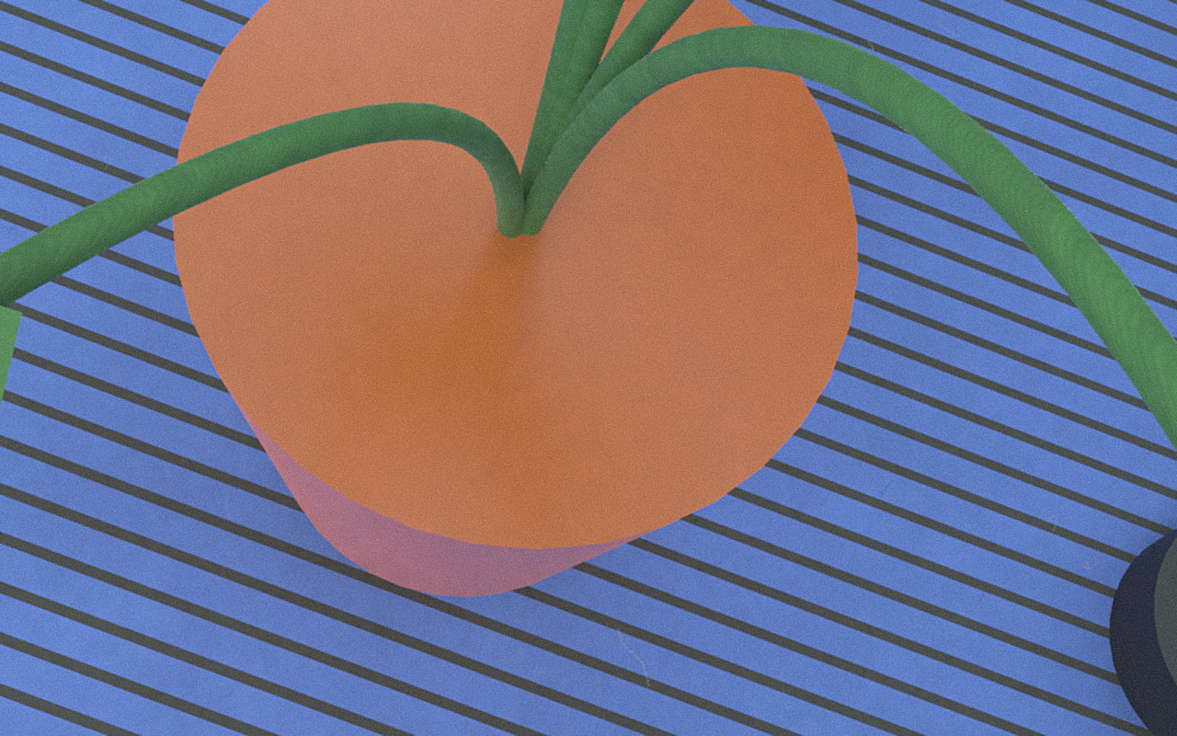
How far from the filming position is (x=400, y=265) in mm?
256

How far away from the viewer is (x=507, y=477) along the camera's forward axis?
24.7 cm

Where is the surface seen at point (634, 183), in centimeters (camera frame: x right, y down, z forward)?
(0.7, -2.7, 26.6)

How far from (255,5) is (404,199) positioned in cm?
12.5

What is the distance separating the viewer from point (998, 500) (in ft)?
1.17

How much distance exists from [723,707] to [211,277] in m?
0.13

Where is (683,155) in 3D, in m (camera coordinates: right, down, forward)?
(0.014, -0.031, 0.269)

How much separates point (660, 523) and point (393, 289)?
4.9 cm

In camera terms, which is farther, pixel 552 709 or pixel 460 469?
pixel 552 709

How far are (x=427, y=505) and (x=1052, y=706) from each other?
0.15m

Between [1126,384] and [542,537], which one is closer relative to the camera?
[542,537]

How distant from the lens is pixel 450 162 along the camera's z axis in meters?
0.26

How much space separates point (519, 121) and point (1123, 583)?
16.1cm

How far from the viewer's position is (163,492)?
1.079ft

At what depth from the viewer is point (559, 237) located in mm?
261

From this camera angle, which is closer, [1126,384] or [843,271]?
[843,271]

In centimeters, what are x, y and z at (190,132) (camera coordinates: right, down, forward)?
(-5.6, -3.3, 25.7)

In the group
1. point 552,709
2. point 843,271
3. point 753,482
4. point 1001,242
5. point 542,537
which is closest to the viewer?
point 542,537

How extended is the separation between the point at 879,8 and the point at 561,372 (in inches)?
6.75

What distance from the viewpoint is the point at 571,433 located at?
0.25 metres

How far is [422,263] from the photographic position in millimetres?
256

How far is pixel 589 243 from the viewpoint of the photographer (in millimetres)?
262

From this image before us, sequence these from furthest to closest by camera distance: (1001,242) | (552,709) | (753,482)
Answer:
(1001,242) > (753,482) > (552,709)
